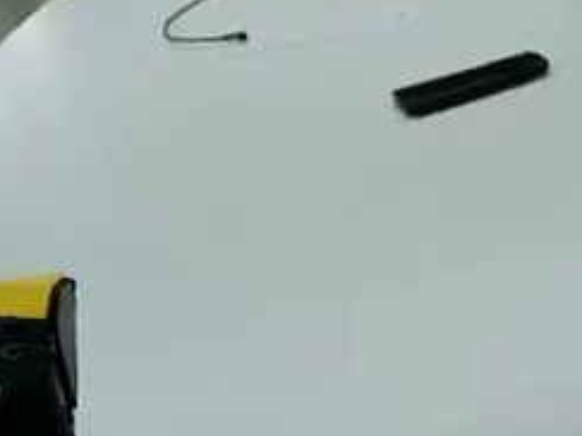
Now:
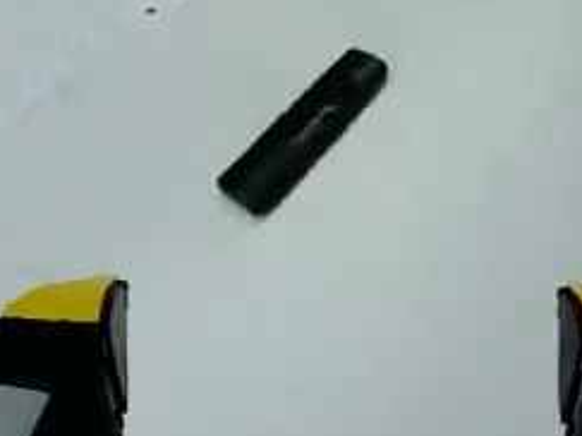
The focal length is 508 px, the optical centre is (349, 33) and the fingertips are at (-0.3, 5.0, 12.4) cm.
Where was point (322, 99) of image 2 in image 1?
[493, 70]
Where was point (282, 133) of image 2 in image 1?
[454, 80]
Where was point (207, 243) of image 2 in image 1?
[368, 123]
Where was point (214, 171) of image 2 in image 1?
[394, 88]
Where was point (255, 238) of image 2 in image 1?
[405, 130]
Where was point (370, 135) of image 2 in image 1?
[519, 98]
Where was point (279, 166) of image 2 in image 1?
[442, 96]
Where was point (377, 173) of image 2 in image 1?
[510, 119]
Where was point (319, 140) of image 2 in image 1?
[480, 90]
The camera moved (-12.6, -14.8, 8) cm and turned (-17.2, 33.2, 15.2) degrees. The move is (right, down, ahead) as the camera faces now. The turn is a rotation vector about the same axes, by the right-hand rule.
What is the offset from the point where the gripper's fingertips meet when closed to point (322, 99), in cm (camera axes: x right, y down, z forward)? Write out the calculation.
Same point in image 1: (493, 70)
Lens distortion: small
With the camera's turn undone = (493, 70) rotated by (17.2, -33.2, -15.2) degrees = (174, -87)
Parallax in y = -87 - 99 = -186 px
Pixels from centre = -87 - 33 = -120 px
Depth = (focal length · move down - pixels from centre · move ahead) / parallax = (508 · (-14.8) - (-120) · 8) / (-186) = (-7518.4 - (-960)) / (-186) = -6558.4 / (-186) = 35.3 cm
Right of the camera = (x - centre x) · depth / focal length = (322 - 349) · 35.3 / 508 = -1.9 cm
Down from the camera = (y - centre y) · depth / focal length = (99 - 33) · 35.3 / 508 = 4.6 cm
Offset = (right, down, depth) - fingertips = (-1.9, 4.6, 35.3) - (-0.3, 5.0, 12.4) = (-1.6, -0.4, 22.9) cm
Between the fingers? no
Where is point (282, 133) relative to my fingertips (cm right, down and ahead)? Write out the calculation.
Same point in image 1: (454, 80)
Lens distortion: small
With the camera's turn undone = (454, 80) rotated by (17.2, -33.2, -15.2) degrees = (136, -68)
Parallax in y = -68 - 133 = -201 px
Pixels from centre = -68 - 33 = -101 px
Depth = (focal length · move down - pixels from centre · move ahead) / parallax = (508 · (-14.8) - (-101) · 8) / (-201) = (-7518.4 - (-808)) / (-201) = -6710.4 / (-201) = 33.4 cm
Right of the camera ≈ -4.5 cm
Down from the camera ≈ 6.7 cm
Offset = (right, down, depth) - fingertips = (-4.5, 6.7, 33.4) - (-0.3, 5.0, 12.4) = (-4.2, 1.7, 21.0) cm
Between the fingers? no
